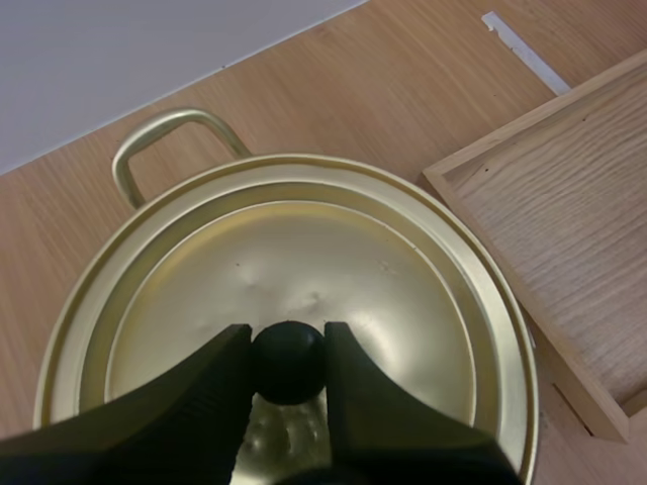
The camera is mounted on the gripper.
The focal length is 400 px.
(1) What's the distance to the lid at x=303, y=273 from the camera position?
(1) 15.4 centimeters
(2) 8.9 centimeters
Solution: (1) 15.4 centimeters
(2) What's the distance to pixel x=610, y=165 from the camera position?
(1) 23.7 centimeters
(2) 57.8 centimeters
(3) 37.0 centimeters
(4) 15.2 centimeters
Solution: (1) 23.7 centimeters
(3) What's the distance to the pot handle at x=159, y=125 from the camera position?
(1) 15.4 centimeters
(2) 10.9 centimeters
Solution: (1) 15.4 centimeters
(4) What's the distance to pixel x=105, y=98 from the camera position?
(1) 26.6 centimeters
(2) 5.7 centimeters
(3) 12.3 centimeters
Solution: (1) 26.6 centimeters
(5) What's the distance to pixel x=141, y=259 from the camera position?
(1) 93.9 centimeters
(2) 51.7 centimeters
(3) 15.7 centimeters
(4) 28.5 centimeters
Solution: (3) 15.7 centimeters
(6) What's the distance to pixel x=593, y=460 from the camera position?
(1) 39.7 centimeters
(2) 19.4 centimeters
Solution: (2) 19.4 centimeters
